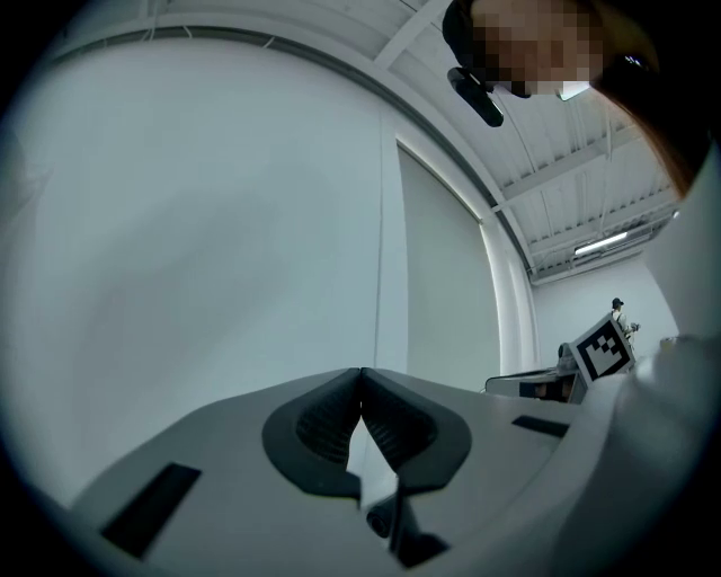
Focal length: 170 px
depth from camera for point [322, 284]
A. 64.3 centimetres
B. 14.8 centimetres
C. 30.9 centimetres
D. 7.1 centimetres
C. 30.9 centimetres
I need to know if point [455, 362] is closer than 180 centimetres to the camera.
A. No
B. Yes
B. Yes
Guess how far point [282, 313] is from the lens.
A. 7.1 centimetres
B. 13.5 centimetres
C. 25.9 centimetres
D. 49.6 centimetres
C. 25.9 centimetres
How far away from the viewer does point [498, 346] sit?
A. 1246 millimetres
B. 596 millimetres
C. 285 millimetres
A. 1246 millimetres
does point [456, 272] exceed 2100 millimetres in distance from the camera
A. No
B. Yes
A. No
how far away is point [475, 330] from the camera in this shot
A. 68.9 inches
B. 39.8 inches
B. 39.8 inches
